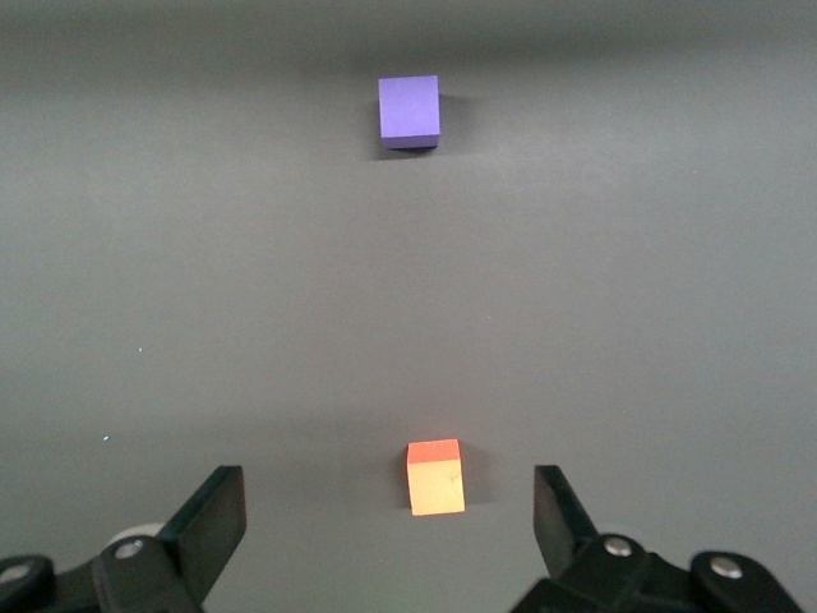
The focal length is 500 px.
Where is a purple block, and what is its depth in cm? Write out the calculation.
Pixel: (410, 98)
Opposite edges: (381, 113), (438, 111)
Span in the image = √((438 − 381)² + (113 − 111)²) = 57 px
Real span ≈ 6.0 cm
Distance from the camera = focal length × real span ÷ span in the image = 500 × 6.0 ÷ 57 = 52.6 cm
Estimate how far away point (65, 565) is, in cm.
64.8
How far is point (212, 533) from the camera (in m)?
0.131
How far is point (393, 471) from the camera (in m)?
0.619
